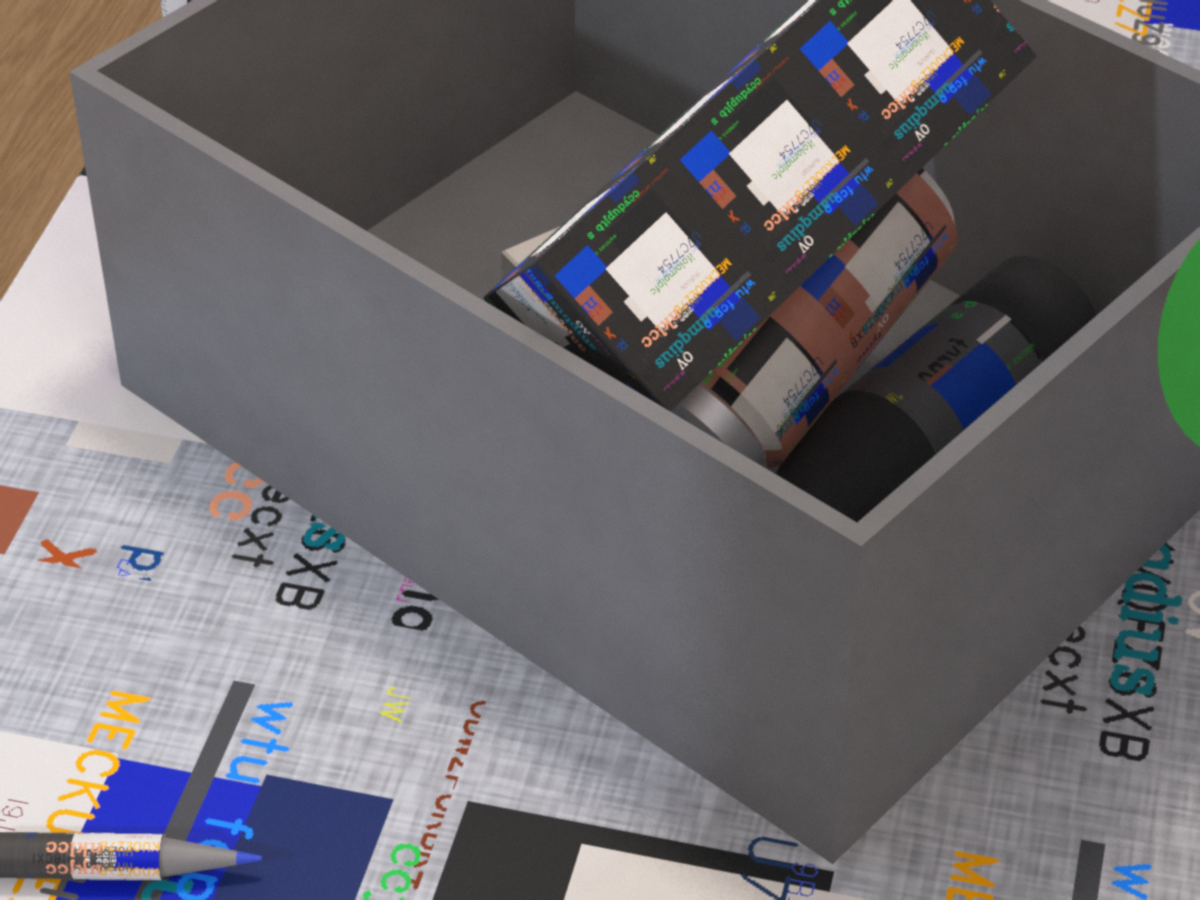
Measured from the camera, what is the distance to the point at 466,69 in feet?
4.26

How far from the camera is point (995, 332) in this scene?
1.16m

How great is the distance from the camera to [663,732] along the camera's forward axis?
3.499 feet

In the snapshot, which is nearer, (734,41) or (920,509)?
(920,509)

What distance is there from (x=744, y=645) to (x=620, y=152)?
409 millimetres

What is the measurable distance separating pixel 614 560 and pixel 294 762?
15.4 centimetres

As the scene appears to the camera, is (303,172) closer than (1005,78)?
No

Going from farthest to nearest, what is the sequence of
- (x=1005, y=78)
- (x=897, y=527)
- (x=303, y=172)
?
(x=303, y=172) → (x=1005, y=78) → (x=897, y=527)

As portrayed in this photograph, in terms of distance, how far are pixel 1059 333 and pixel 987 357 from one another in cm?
4.1

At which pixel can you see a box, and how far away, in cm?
(759,185), 101.2 cm

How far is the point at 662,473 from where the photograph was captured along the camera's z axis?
3.192 feet

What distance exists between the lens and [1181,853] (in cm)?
103.7

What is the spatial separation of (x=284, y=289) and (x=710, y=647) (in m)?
0.22

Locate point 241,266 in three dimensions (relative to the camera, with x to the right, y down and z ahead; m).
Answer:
(-0.142, -0.073, 1.098)

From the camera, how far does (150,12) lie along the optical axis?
3031 mm

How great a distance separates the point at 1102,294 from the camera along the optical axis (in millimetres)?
1201

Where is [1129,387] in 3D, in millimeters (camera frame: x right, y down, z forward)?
(198, -23, 1037)

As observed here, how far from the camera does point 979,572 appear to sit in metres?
1.01
